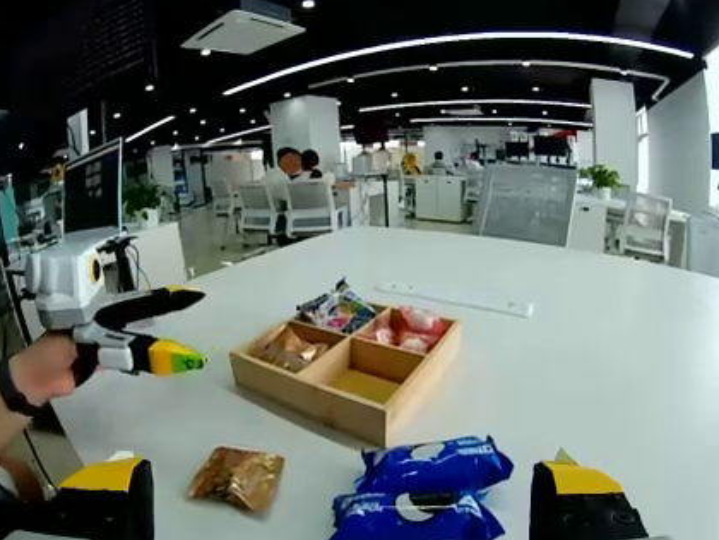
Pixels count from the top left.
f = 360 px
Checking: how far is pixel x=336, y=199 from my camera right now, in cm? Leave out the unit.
355.8
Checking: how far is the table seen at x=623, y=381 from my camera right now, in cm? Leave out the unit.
35.0
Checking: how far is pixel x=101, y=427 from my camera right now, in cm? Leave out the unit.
30.3
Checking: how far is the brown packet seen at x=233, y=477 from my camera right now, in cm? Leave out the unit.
24.1
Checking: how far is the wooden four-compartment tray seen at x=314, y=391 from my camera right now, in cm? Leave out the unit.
32.4
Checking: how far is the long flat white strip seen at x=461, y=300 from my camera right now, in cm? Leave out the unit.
62.3
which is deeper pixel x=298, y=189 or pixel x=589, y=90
pixel x=589, y=90
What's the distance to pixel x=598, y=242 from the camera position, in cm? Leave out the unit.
258.8
